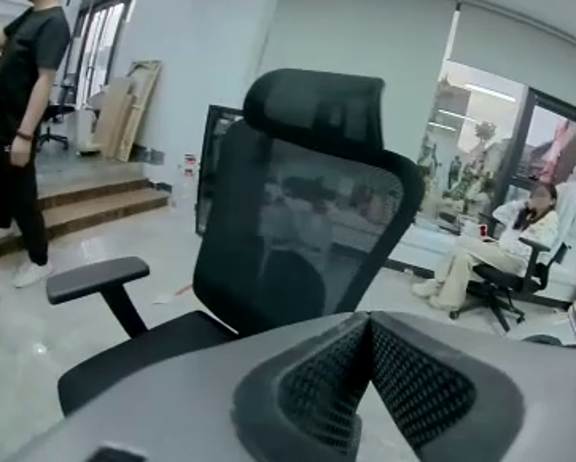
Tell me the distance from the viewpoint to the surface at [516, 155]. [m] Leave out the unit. 1.42
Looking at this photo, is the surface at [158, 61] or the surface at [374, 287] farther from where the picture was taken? surface at [158, 61]
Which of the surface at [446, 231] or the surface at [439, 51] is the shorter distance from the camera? surface at [439, 51]
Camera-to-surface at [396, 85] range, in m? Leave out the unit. 1.69
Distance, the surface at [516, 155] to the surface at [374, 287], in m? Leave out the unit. 1.77
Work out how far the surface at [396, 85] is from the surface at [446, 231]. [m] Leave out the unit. 1.47
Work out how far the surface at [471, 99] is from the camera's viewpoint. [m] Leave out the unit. 1.47
